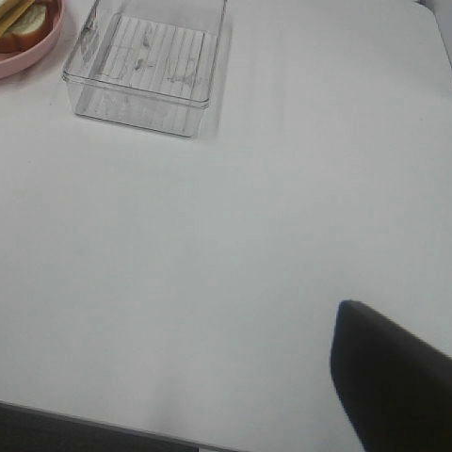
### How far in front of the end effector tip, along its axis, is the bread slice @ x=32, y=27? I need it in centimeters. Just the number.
41.3

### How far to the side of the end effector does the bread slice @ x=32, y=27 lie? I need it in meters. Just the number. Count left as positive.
0.123

